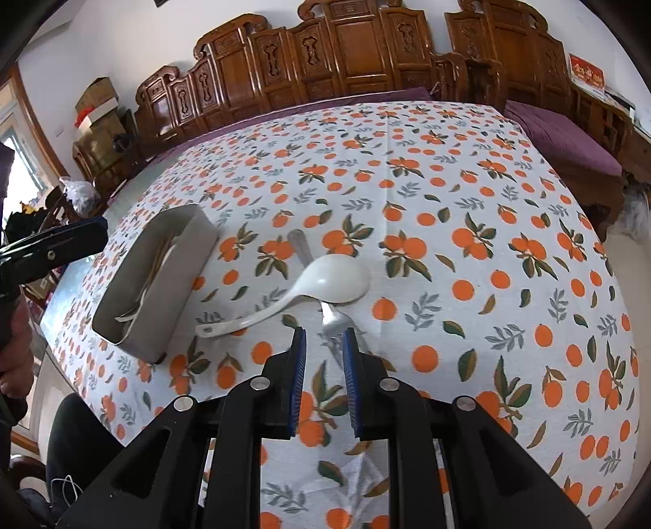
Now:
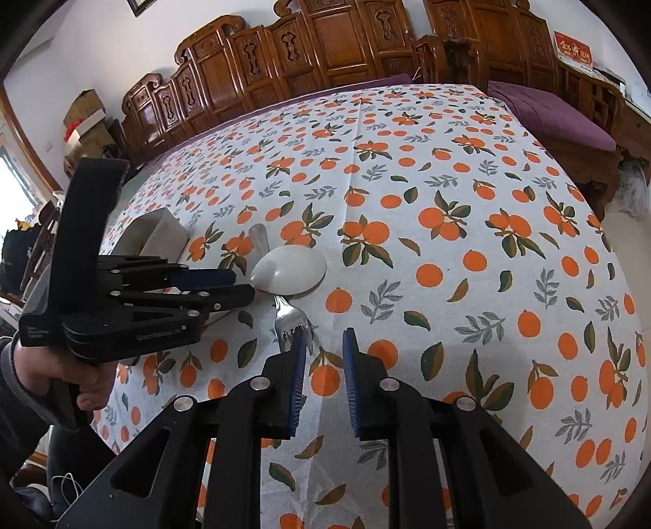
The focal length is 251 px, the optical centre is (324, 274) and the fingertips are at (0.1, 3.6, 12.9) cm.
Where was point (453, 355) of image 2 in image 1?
[484, 360]
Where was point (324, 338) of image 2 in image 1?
[371, 343]
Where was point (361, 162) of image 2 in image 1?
[395, 178]
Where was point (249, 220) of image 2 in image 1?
[285, 225]
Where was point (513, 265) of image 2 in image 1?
[531, 284]
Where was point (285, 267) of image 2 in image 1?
[332, 275]
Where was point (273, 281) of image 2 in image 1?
[320, 288]
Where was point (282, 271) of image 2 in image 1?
[329, 279]
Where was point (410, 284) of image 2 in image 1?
[447, 297]
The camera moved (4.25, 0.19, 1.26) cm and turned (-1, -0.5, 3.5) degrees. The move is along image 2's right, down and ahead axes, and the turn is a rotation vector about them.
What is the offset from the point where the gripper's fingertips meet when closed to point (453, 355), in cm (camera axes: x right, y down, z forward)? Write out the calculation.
Same point in image 1: (484, 360)
Lens distortion: too large to triangulate
Depth by eye ~ 14.3 cm
Right of the camera ~ 8.5 cm
Down from the camera ~ 5.3 cm
From the fingertips = (right, down, depth) - fingertips = (8.5, 5.3, 14.3) - (0.1, 3.6, 12.9) = (8.4, 1.7, 1.4) cm
Between the fingers? no
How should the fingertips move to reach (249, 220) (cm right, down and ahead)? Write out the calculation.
Same point in image 1: (285, 225)
Lens distortion: too large to triangulate
Depth by eye ~ 29.1 cm
Right of the camera ~ -9.1 cm
Down from the camera ~ -6.6 cm
From the fingertips = (right, down, depth) - fingertips = (-9.1, -6.6, 29.1) - (0.1, 3.6, 12.9) = (-9.2, -10.2, 16.2) cm
Between the fingers? no
